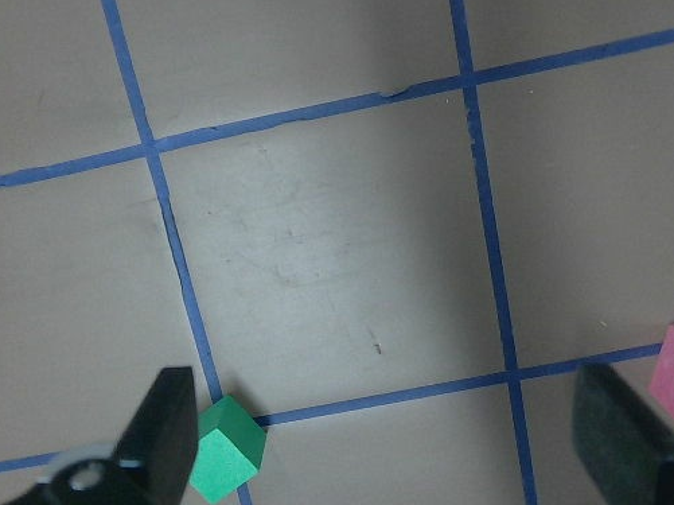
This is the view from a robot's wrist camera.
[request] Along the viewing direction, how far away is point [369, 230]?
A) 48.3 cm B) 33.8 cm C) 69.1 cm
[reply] A
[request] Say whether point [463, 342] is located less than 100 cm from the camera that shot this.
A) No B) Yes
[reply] B
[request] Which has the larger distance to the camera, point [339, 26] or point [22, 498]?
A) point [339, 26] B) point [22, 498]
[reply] A
